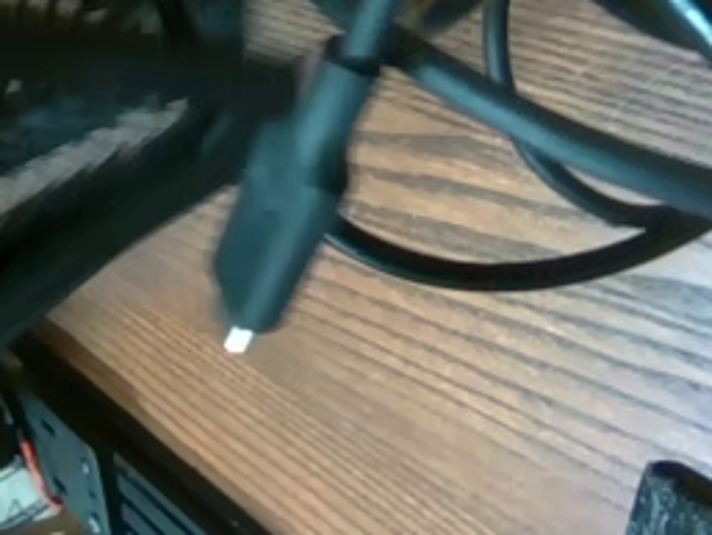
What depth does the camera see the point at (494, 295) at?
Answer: 23.8 centimetres
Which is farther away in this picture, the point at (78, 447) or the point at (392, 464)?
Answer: The point at (78, 447)
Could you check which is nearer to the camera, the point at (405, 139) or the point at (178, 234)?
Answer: The point at (405, 139)
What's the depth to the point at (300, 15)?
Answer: 24.1 centimetres
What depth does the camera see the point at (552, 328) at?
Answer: 23.1 centimetres
